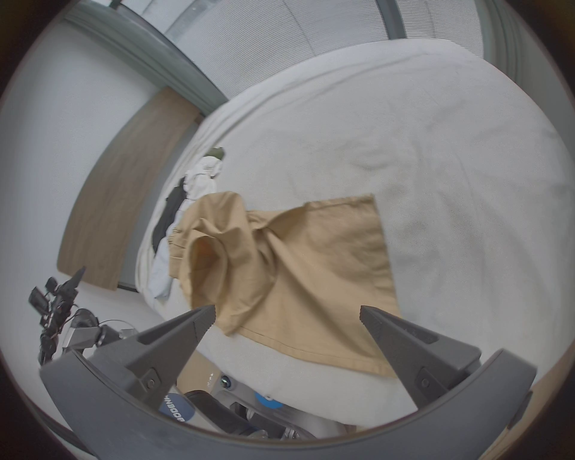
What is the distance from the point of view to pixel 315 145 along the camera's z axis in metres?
0.300

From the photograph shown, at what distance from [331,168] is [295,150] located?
116 mm

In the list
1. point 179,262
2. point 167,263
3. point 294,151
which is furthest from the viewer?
point 167,263

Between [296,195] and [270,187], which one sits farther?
[270,187]

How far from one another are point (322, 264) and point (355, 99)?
405 mm

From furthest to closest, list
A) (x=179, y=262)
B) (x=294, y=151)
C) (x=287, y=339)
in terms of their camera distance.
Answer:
(x=294, y=151) > (x=179, y=262) > (x=287, y=339)

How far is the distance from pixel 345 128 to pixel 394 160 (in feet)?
0.448

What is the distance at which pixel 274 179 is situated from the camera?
0.327 m

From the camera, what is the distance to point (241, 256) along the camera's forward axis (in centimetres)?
22.2

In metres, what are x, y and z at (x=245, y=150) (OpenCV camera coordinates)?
(-0.132, -0.251, 0.447)

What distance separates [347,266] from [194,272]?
0.809 ft

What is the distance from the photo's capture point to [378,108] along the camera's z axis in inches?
10.01

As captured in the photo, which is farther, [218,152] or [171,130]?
[171,130]

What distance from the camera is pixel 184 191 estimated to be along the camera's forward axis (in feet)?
1.648

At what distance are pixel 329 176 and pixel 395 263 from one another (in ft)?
0.566

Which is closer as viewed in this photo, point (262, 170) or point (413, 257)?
point (413, 257)

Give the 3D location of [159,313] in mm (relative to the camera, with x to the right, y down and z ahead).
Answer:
(-442, 287, 402)

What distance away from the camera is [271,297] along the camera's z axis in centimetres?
22.7

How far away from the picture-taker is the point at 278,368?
18.0cm

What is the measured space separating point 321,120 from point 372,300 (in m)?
0.388

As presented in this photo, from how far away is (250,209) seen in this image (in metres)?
0.331

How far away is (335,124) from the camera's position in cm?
29.6

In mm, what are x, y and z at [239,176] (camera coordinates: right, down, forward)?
(-130, -149, 404)
